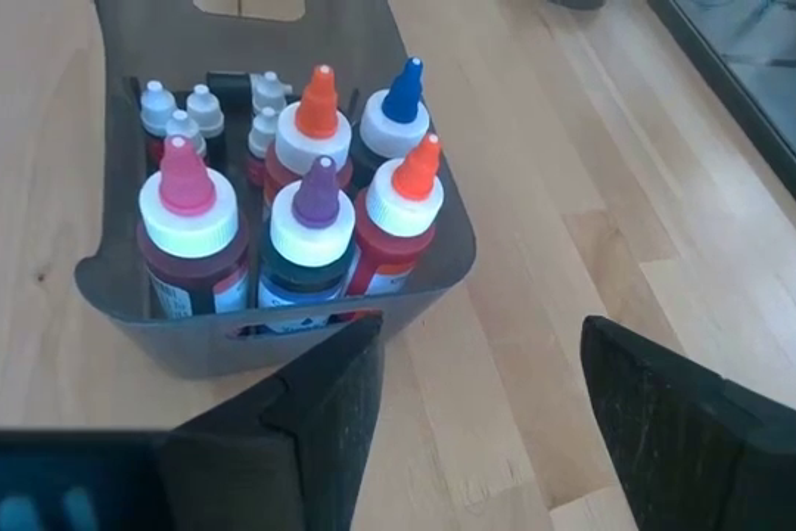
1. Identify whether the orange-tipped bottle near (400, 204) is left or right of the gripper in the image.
left
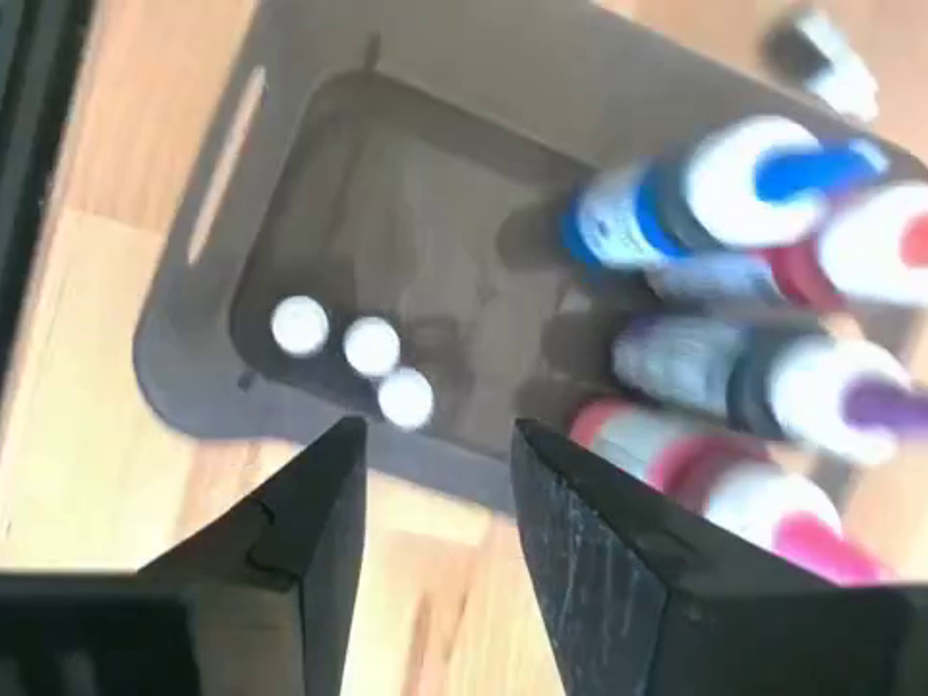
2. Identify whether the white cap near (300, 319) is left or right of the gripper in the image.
left
